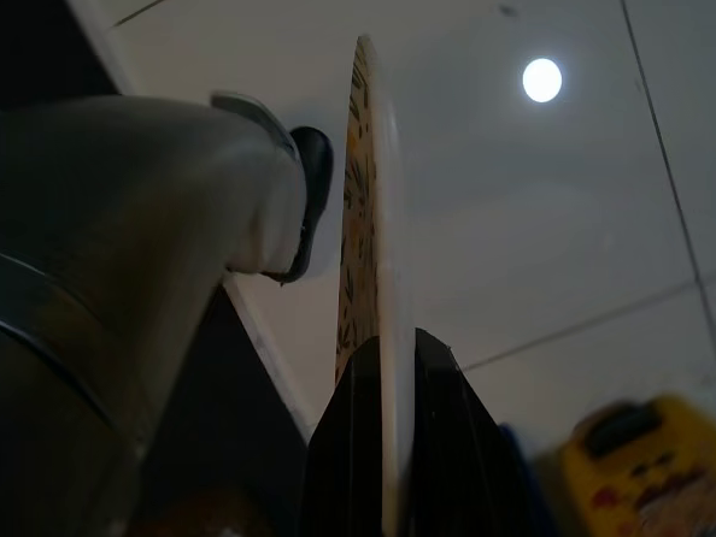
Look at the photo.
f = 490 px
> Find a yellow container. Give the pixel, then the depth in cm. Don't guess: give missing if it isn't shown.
(x=649, y=477), 56.9 centimeters
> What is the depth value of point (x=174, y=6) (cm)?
I'd say 56.3 centimeters.
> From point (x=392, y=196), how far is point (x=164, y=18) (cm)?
Roughly 60.1 centimeters.
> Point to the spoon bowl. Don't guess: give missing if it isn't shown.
missing
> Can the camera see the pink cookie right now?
no
